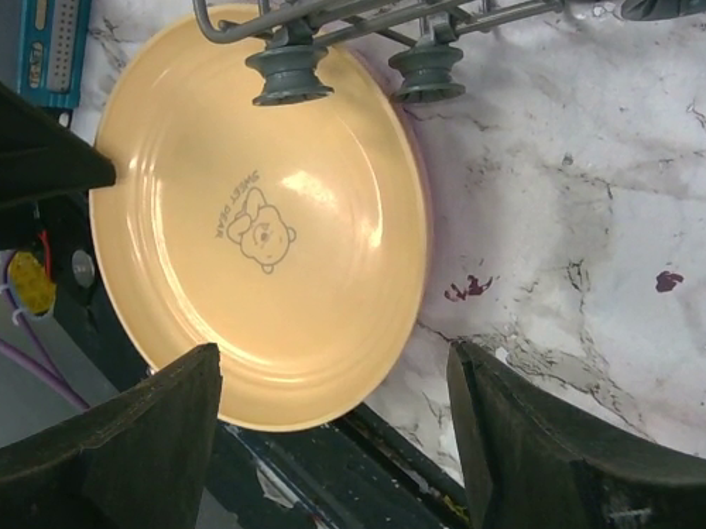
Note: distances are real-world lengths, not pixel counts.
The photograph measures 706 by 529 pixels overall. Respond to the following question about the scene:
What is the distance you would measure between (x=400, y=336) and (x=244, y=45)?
159 millimetres

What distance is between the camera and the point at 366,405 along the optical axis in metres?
0.31

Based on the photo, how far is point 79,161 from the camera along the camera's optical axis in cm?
28.7

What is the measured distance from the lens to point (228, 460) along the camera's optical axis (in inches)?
14.81

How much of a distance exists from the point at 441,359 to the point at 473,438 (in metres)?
0.15

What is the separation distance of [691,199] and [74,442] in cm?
21.1

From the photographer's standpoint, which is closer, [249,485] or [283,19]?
[283,19]

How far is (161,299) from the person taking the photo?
0.32 meters

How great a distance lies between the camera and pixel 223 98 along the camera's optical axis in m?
0.29

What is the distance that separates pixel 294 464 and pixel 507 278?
18.6 cm

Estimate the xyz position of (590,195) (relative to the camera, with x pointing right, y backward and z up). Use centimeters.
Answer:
(9.5, -22.1, 2.8)

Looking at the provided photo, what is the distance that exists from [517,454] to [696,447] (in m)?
0.17

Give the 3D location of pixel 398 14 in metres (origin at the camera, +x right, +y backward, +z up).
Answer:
(0.016, -0.193, 0.086)

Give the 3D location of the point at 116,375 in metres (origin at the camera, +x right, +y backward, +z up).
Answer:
(-0.189, -0.438, -0.089)

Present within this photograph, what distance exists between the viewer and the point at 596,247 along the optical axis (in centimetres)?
22.3

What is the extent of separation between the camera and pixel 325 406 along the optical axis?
26.3cm

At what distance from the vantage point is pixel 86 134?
0.41 m

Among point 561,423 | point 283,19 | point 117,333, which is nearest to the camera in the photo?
point 561,423

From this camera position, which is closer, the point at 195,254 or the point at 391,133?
the point at 391,133

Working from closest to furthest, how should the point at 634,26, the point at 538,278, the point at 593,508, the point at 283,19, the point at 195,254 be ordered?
1. the point at 593,508
2. the point at 283,19
3. the point at 634,26
4. the point at 538,278
5. the point at 195,254

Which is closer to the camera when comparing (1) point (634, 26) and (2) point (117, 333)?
(1) point (634, 26)

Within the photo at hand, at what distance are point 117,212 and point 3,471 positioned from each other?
268 mm

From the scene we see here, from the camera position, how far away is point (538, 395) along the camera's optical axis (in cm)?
10.1
